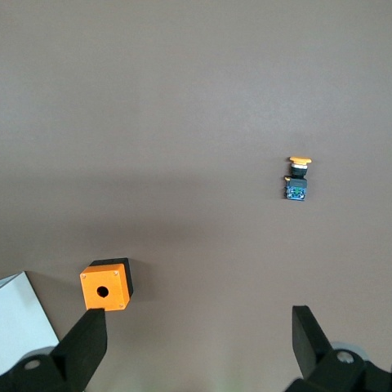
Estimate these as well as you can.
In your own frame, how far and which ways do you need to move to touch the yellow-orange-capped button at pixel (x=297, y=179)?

156 mm right, 45 mm up, 417 mm forward.

